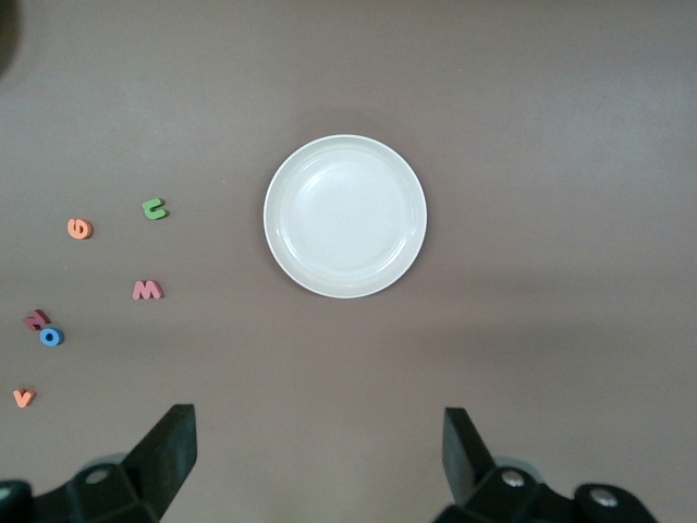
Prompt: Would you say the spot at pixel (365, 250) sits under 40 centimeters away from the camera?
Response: No.

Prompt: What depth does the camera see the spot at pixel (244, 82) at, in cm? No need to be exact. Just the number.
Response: 51

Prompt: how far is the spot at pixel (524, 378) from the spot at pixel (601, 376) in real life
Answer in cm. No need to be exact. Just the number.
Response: 11

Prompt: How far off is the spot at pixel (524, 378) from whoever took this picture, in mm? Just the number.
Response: 576

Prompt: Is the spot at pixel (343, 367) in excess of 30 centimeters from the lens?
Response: Yes.

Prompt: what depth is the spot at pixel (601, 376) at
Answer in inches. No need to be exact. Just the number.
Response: 23

